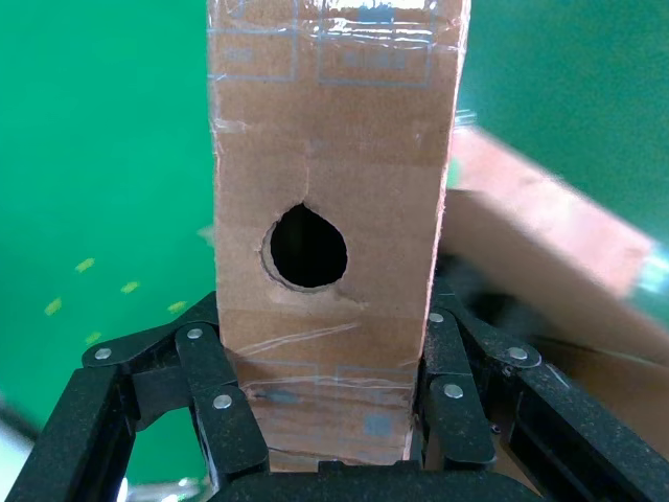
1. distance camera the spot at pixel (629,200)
roughly 52 cm
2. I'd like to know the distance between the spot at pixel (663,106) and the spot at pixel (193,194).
roughly 53 cm
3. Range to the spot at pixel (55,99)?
roughly 52 cm
